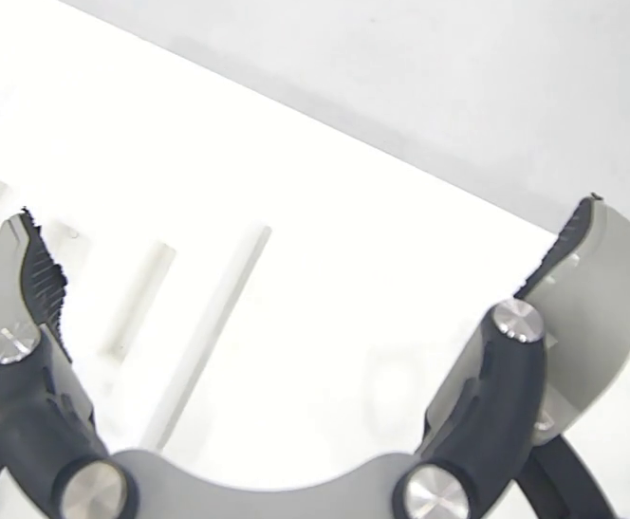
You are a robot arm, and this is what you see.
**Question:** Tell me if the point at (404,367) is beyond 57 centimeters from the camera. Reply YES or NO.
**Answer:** NO

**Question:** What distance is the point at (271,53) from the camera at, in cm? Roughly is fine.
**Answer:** around 102 centimeters

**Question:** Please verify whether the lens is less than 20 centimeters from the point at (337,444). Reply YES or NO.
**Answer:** NO

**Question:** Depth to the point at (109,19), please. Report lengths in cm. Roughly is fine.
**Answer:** around 107 centimeters

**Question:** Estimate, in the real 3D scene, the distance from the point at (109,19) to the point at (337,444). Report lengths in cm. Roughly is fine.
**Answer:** around 119 centimeters

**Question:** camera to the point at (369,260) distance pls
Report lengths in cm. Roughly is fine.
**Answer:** around 36 centimeters

